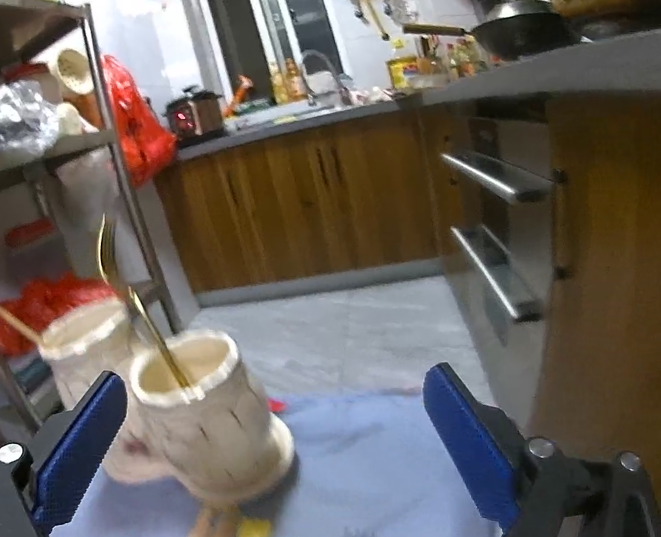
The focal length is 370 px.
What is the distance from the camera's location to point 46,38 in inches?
25.82

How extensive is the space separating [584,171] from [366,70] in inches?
67.00

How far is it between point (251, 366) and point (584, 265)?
3.731 ft

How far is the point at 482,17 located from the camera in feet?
4.391

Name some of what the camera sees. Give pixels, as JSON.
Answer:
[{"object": "gold fork", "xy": [130, 299]}]

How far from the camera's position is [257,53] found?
1.879 metres

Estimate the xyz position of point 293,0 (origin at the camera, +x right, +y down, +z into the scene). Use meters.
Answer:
(-0.157, -1.550, 1.742)

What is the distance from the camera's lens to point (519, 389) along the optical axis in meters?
0.666

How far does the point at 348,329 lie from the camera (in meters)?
1.393

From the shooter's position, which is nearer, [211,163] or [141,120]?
[141,120]

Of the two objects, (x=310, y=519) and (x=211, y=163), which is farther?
(x=211, y=163)

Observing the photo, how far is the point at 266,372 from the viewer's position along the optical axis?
1234 mm

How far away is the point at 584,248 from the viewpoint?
0.371 meters

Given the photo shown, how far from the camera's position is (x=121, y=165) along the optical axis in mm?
797

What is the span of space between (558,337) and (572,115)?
30.7 cm

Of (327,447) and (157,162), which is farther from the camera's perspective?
(157,162)

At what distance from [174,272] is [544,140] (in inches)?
62.48

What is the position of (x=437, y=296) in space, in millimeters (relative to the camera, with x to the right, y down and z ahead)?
(437, 114, 1468)
